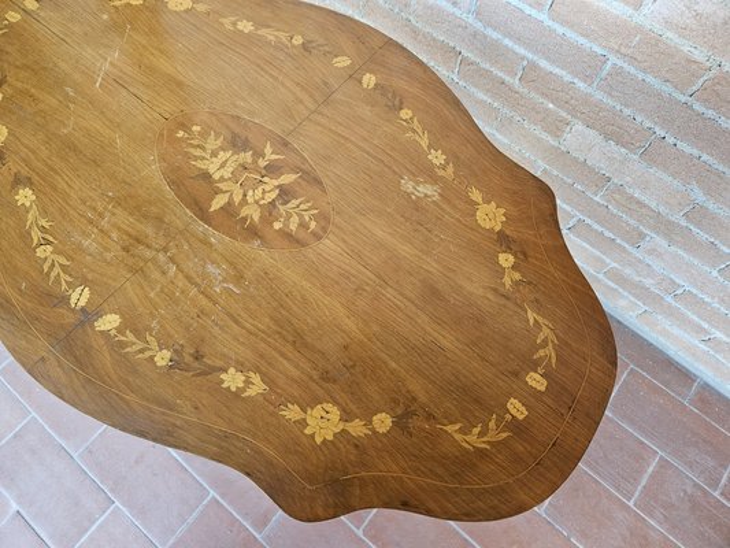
the central oval inlay medallion at (244, 180) max extent (metres): 0.28
estimated 3D distance, the central oval inlay medallion at (244, 180) to the red brick at (585, 107) (metres): 0.61
the central oval inlay medallion at (244, 180) width estimate (metres): 0.17
the red brick at (585, 107) tip-to-tip length (metres): 0.24
the red brick at (585, 107) or the central oval inlay medallion at (244, 180) in front: central oval inlay medallion
